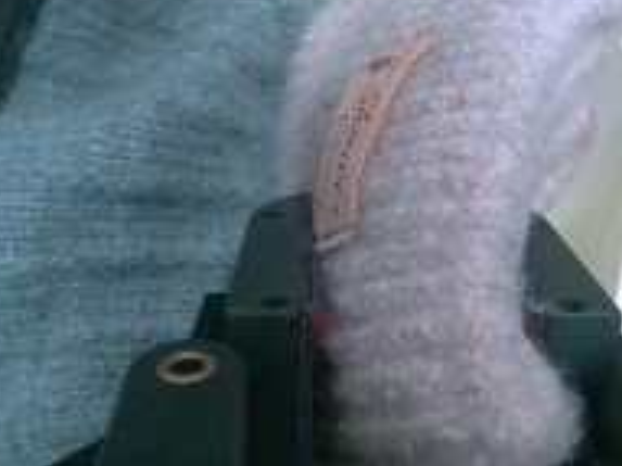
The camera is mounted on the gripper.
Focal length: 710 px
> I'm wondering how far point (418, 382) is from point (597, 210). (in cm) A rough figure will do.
23 centimeters
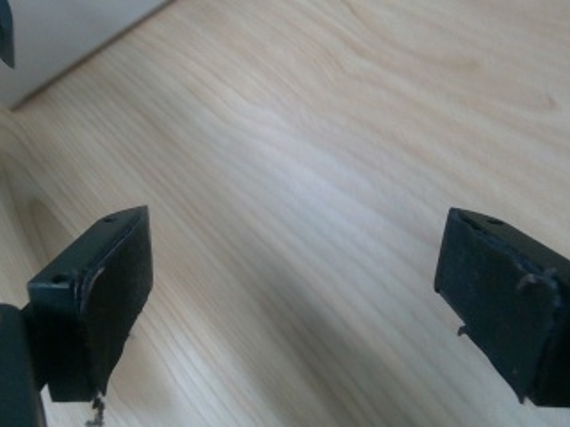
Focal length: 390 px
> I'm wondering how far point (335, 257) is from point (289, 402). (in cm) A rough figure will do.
6 centimeters
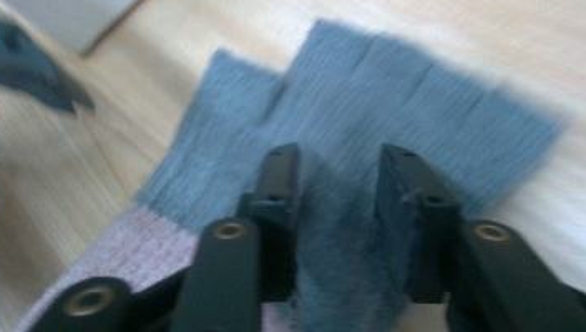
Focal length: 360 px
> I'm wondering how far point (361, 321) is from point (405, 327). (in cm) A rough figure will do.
3 centimeters
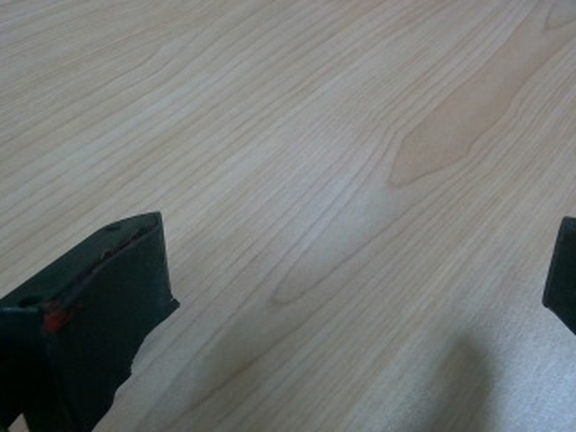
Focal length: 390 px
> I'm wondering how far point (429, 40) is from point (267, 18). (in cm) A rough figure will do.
8 centimeters
